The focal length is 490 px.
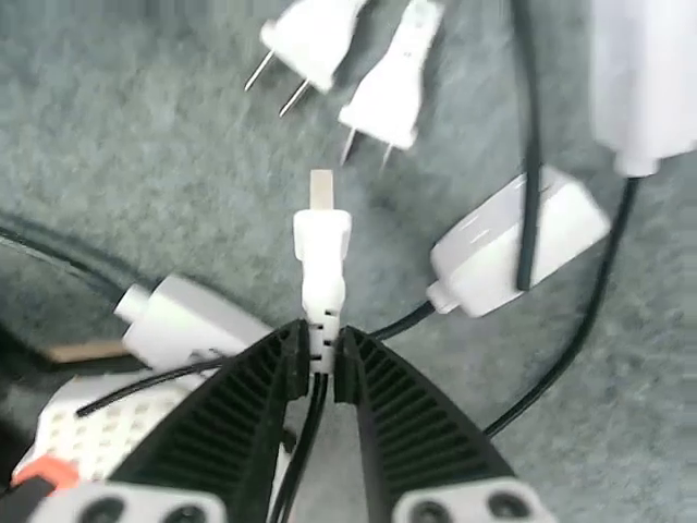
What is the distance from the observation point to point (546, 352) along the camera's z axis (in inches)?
7.62

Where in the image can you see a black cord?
(529,165)

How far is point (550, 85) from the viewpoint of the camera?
0.154m

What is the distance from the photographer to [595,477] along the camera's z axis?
221 mm

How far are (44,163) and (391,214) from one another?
118mm

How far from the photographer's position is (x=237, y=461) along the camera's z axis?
8.7cm

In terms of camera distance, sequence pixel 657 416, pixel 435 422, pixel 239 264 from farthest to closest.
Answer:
pixel 657 416 → pixel 239 264 → pixel 435 422

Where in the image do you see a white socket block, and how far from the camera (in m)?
(511, 245), 0.147 m

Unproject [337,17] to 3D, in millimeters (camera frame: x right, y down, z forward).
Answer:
(-6, -68, 138)

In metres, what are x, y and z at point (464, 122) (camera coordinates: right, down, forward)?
(0.034, -0.045, 0.158)

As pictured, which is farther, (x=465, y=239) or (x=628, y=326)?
(x=628, y=326)

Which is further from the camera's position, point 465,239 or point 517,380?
point 517,380

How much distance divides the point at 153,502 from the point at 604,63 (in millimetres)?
150

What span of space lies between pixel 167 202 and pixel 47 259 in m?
0.045

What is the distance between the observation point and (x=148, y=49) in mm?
151

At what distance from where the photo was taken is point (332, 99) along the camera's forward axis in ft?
0.512

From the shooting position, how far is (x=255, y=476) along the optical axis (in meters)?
0.089

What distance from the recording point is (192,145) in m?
0.163

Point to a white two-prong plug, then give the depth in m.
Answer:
(320, 256), 0.126 m

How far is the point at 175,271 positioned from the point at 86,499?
0.119 meters
